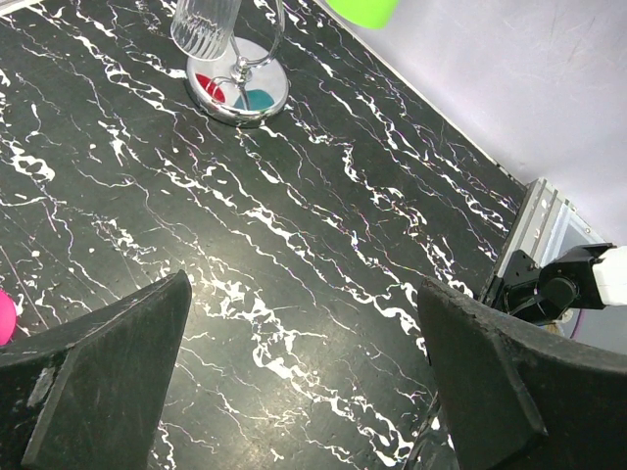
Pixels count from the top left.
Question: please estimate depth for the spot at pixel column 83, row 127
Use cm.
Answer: 43.7 cm

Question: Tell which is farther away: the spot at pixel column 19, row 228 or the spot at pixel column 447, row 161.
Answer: the spot at pixel column 447, row 161

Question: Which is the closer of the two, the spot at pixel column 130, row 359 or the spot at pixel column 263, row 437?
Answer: the spot at pixel column 130, row 359

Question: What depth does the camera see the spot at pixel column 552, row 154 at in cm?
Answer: 67.7 cm

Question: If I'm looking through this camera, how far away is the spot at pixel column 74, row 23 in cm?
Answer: 48.4 cm

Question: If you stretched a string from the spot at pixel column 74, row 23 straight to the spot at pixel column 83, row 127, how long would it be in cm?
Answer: 16.0 cm

